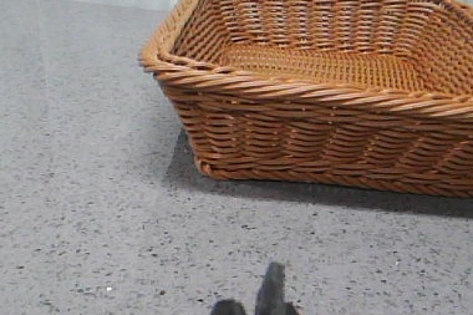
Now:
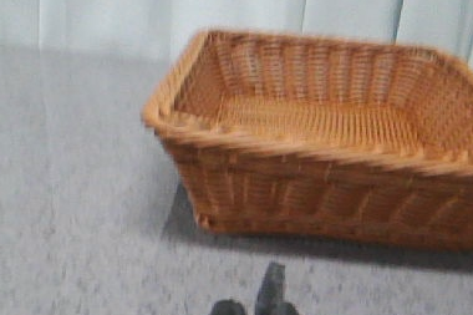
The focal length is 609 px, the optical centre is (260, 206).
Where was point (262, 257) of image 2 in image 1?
[264, 201]
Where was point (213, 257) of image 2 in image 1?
[215, 201]
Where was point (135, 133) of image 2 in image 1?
[134, 80]
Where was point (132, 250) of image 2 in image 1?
[132, 194]
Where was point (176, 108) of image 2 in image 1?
[175, 52]
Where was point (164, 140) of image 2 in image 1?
[163, 81]
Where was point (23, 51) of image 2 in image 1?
[18, 0]
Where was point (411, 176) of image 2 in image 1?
[419, 117]
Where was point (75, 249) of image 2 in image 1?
[74, 193]
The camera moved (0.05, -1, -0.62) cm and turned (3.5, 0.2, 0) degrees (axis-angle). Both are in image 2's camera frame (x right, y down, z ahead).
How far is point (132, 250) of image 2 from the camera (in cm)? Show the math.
In image 1: (132, 194)
Lens distortion: small
Without the rotation = (132, 194) rotated by (-3.5, -0.2, 0) degrees = (130, 231)
Shift in y = 231 − 250 = -19 px
Pixels from centre = 231 − 206 = 25 px
Depth = (focal length × move down − pixels from centre × move ahead) ÷ shift = (609 × (-1) − 25 × (-0.62)) ÷ (-19) = (-609 − (-15.5)) ÷ (-19) = -593.5 ÷ (-19) = 31.2 cm
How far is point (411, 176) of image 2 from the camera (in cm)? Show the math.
In image 1: (419, 117)
Lens distortion: small
Without the rotation = (419, 117) rotated by (-3.5, -0.2, 0) degrees = (416, 155)
Shift in y = 155 − 176 = -21 px
Pixels from centre = 155 − 206 = -51 px
Depth = (focal length × move down − pixels from centre × move ahead) ÷ shift = (609 × (-1) − (-51) × (-0.62)) ÷ (-21) = (-609 − 31.62) ÷ (-21) = -640.62 ÷ (-21) = 30.5 cm
